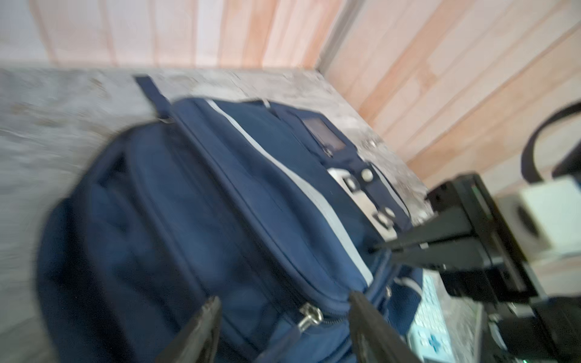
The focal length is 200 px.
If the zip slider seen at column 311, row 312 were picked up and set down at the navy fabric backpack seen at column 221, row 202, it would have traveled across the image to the left.
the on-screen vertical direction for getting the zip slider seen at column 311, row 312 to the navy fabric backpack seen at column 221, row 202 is up
